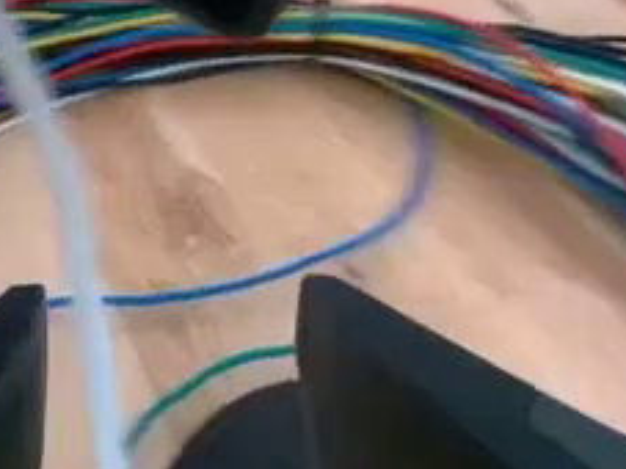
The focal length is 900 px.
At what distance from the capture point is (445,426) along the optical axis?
7.6cm

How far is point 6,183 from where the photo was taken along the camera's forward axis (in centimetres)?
25.1

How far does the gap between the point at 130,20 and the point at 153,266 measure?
89mm

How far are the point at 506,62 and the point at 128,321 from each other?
0.14 m

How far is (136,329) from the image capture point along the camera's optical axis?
0.739 ft

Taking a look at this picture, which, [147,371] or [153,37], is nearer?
[147,371]

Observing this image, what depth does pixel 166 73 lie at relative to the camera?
0.29m

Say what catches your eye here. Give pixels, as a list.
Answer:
- white cord [67, 186]

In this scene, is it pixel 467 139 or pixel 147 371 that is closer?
pixel 147 371

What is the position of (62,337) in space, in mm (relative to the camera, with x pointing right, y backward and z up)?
(-63, -219, -26)

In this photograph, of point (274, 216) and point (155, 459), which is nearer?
point (155, 459)

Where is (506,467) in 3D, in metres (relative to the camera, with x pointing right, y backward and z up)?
(0.013, -0.069, -0.016)

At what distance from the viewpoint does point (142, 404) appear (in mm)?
211

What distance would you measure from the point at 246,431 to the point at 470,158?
12.9cm

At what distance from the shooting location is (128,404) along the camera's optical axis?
8.29 inches

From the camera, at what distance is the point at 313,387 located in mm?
102

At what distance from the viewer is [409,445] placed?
0.08 meters

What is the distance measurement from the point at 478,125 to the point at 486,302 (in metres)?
0.07
